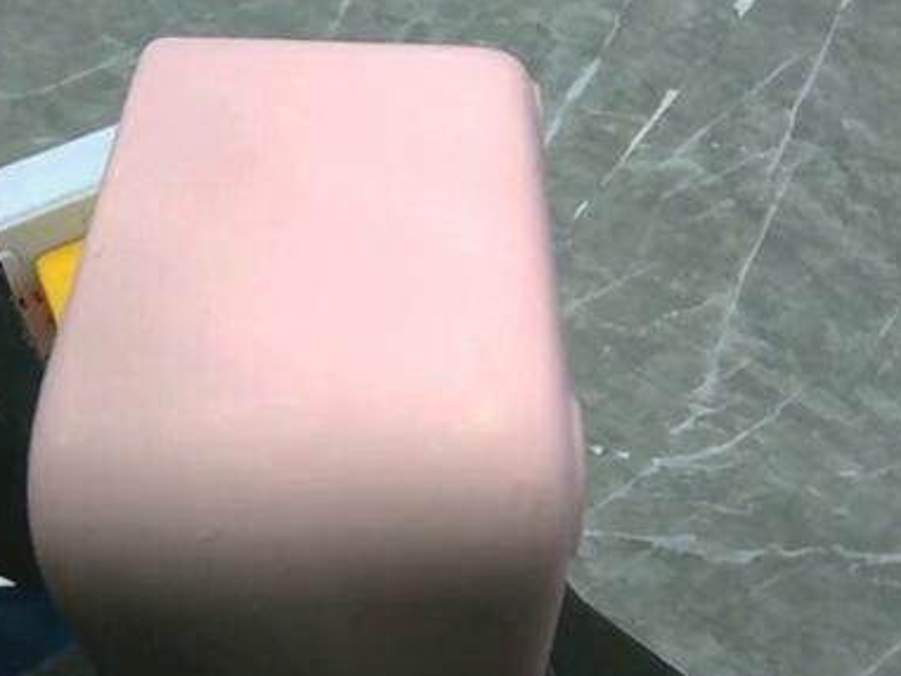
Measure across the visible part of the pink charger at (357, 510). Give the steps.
True size ≈ 2.9 cm
Opposite edges: (31, 499), (579, 518)
Size in the image = √((579 − 31)² + (518 − 499)²) = 548 px
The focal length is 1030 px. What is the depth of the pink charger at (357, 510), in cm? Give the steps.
Distance from the camera = focal length × true size / size in the image = 1030 × 2.9 / 548 = 5.5 cm
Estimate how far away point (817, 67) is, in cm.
50.1
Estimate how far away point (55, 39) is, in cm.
50.4
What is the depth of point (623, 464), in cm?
41.2
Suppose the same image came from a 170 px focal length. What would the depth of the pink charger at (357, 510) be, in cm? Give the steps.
Distance from the camera = focal length × true size / size in the image = 170 × 2.9 / 548 = 0.9 cm
